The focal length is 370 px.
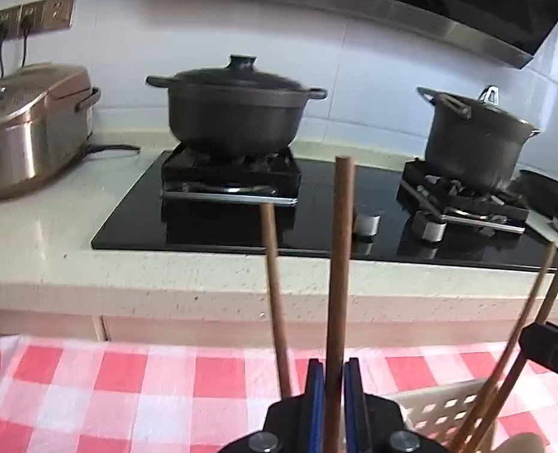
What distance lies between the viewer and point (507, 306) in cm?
40.6

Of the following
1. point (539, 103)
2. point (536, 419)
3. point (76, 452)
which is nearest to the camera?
point (76, 452)

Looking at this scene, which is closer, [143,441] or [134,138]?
[143,441]

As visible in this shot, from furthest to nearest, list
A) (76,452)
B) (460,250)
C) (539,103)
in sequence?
(539,103) → (460,250) → (76,452)

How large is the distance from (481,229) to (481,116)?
0.207m

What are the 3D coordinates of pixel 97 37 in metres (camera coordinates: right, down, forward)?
(-0.455, -0.472, 0.743)

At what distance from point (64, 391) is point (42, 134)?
42.8 centimetres

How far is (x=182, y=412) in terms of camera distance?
1.053 ft

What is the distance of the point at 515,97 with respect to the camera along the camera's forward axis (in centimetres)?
88.3

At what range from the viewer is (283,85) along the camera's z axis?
530 millimetres

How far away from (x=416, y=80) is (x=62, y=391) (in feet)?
3.166

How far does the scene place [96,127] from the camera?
2.750 feet

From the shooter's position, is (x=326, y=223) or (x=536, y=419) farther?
(x=326, y=223)

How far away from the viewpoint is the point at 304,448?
0.237 ft

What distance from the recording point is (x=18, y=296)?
0.335m

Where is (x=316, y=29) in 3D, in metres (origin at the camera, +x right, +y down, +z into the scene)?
(0.072, -0.475, 0.794)

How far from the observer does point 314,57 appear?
2.702 ft

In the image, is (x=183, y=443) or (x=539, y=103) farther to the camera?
(x=539, y=103)

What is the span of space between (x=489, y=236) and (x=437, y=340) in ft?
0.847

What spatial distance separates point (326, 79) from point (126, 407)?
79.9 centimetres

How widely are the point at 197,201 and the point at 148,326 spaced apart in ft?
0.704

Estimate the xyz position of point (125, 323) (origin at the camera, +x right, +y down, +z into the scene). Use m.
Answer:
(-0.177, 0.102, 0.384)

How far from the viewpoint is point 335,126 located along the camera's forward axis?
0.901 m
